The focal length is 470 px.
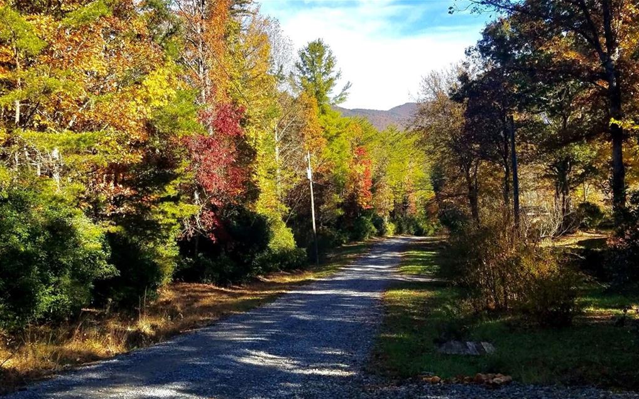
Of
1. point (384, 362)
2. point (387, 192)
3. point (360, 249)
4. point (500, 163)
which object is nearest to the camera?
point (384, 362)

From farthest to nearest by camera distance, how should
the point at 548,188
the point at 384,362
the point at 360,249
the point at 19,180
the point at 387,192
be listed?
the point at 387,192 → the point at 360,249 → the point at 548,188 → the point at 19,180 → the point at 384,362

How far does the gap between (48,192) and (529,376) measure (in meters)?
10.4

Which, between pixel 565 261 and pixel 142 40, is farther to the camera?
pixel 142 40

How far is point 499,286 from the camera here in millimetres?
12448

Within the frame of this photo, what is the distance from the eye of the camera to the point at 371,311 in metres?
13.9

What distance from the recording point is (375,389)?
21.9ft

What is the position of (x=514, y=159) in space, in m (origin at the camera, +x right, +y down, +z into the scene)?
(9.30, -1.89, 22.39)

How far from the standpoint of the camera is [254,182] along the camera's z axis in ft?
78.5

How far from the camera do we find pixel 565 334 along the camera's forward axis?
937 cm

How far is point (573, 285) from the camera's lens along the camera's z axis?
986 centimetres

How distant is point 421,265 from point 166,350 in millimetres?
21031

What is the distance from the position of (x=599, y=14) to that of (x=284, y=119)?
77.6 feet

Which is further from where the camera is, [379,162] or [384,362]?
[379,162]

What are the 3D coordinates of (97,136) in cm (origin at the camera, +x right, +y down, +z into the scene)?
(-531, -150, 1121)

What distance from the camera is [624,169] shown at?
16.8 metres

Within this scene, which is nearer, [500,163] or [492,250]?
[492,250]

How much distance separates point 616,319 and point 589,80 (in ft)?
27.1

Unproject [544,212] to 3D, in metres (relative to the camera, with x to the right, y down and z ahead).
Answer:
(10.11, 0.59, 21.07)

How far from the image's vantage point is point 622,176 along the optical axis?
567 inches

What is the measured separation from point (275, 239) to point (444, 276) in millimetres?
11747

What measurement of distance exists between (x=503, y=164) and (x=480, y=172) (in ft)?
18.2

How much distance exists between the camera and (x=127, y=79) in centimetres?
1414
